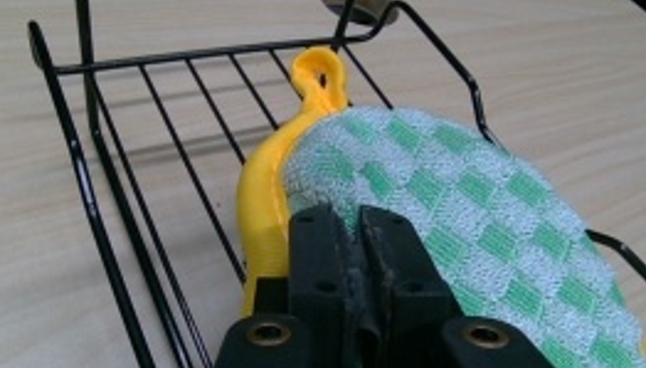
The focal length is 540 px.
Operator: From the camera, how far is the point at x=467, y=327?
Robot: 75mm
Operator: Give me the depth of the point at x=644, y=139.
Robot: 314mm
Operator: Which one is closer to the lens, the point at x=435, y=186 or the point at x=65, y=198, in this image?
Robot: the point at x=435, y=186
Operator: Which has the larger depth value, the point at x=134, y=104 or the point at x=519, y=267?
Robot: the point at x=134, y=104
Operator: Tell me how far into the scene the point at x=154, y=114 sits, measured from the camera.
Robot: 228mm
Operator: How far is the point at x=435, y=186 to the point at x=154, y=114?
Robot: 132mm
